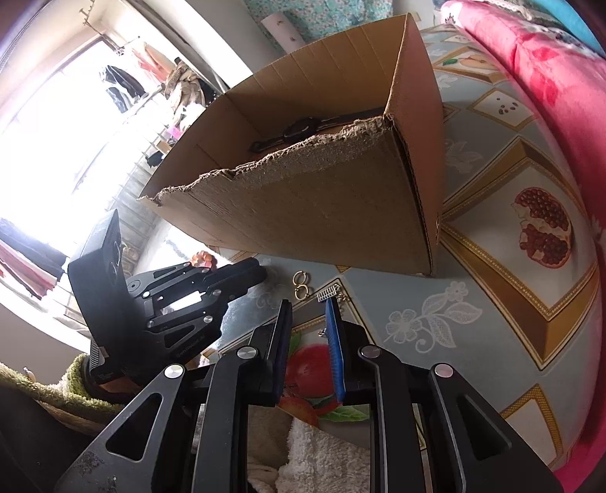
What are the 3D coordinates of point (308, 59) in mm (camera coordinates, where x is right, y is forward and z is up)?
(5, 224, 227)

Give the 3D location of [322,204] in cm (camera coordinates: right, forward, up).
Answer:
(0.8, 10.5, 1.9)

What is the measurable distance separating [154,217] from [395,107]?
2.728 metres

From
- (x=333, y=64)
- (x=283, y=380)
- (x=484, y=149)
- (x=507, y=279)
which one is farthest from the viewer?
(x=333, y=64)

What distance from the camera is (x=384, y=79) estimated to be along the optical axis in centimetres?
21.3

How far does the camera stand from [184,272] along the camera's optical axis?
0.700ft

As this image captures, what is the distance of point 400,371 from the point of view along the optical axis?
6.6 cm

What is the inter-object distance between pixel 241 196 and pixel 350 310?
0.101 metres

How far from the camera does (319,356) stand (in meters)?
0.149

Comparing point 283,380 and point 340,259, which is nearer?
point 283,380

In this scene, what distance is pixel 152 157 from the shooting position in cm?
167.8

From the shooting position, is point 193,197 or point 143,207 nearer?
point 193,197

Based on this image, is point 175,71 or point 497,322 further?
point 175,71

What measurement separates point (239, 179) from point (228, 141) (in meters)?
0.273

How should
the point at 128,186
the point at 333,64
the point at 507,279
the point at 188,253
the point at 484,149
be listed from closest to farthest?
the point at 507,279, the point at 484,149, the point at 333,64, the point at 188,253, the point at 128,186

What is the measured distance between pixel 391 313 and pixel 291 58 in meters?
0.300

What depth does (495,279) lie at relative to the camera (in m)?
0.108

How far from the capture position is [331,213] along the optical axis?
109 mm

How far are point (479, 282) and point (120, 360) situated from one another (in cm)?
24.1

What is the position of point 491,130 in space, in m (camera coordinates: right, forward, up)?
(0.173, 0.149, 0.109)

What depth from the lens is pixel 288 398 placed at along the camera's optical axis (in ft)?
0.472

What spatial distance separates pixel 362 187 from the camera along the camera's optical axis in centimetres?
8.3
